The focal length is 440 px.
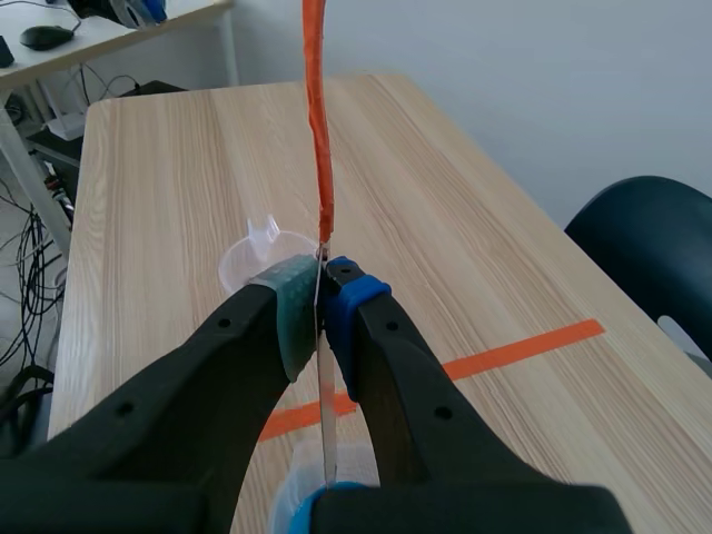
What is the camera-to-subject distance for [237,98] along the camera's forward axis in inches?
31.06

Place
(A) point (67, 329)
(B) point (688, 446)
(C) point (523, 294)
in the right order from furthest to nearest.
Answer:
1. (C) point (523, 294)
2. (A) point (67, 329)
3. (B) point (688, 446)

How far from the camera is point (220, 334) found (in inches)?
3.25

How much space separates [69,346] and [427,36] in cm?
96.8

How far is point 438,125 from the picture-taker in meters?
0.760

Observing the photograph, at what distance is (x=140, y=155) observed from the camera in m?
0.648

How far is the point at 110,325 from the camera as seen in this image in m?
0.437

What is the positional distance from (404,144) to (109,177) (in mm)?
442

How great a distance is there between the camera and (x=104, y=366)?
1.327 ft

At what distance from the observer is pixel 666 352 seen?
45.0 cm

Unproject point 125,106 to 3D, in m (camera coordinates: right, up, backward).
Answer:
(-0.414, 0.276, -0.749)

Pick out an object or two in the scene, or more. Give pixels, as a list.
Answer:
- orange strip (317, 124)

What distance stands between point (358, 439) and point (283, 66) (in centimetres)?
119.3

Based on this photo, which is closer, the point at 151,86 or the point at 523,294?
the point at 523,294

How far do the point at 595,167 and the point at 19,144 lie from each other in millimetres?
1228

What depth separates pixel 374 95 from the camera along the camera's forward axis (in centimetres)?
82.8

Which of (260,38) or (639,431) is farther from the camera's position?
(260,38)

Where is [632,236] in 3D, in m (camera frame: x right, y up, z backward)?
(0.361, 0.038, -0.578)
